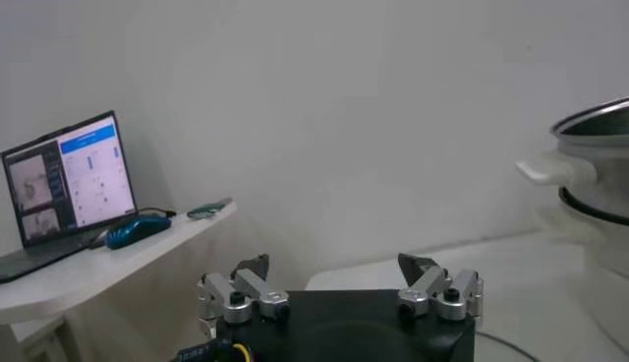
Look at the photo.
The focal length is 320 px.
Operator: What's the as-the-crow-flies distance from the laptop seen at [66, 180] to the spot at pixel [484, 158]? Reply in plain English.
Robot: That's roughly 35.6 in.
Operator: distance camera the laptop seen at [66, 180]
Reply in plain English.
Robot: Looks like 29.1 in.
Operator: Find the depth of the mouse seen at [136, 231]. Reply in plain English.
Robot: 19.2 in from the camera.
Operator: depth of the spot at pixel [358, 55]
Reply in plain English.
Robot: I'd say 24.3 in.
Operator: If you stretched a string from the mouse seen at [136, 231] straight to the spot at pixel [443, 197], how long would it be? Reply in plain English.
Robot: Close to 21.5 in.
